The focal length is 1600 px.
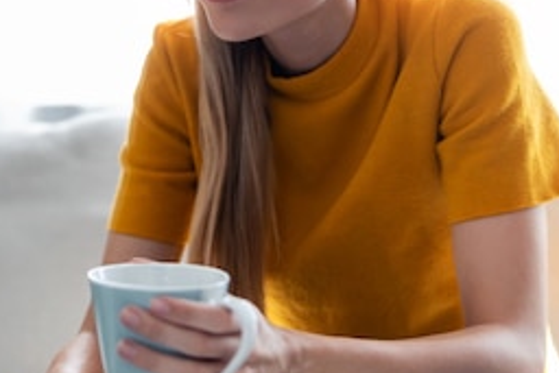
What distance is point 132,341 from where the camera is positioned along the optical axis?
101 cm

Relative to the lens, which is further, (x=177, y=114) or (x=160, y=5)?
(x=160, y=5)

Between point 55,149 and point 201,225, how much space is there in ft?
3.00

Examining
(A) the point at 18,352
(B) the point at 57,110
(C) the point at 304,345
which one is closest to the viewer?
(C) the point at 304,345

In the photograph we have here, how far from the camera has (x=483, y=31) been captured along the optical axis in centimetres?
151

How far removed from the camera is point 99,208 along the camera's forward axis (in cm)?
232

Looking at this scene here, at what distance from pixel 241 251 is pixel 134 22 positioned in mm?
1205

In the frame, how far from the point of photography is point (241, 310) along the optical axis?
3.41 feet

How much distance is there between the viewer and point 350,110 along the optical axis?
159 centimetres

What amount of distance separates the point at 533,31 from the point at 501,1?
2.67 feet

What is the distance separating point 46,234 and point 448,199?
0.99 metres

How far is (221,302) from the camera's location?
1.02 meters

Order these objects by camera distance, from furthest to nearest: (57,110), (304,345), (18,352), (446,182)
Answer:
(57,110), (18,352), (446,182), (304,345)

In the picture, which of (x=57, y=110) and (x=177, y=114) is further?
(x=57, y=110)

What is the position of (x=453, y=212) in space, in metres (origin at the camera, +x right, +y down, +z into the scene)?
(0.16, 0.02, 1.46)

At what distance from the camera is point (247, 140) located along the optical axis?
157 cm

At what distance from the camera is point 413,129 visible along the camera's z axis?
60.4 inches

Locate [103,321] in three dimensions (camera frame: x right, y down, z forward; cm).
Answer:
(-11, 9, 102)

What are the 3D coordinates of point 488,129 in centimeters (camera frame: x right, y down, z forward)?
(19, -5, 146)

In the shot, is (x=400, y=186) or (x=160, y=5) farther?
(x=160, y=5)

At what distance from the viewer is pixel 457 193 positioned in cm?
146

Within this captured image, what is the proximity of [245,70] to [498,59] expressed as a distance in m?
0.26

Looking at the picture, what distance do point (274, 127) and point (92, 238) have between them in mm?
737
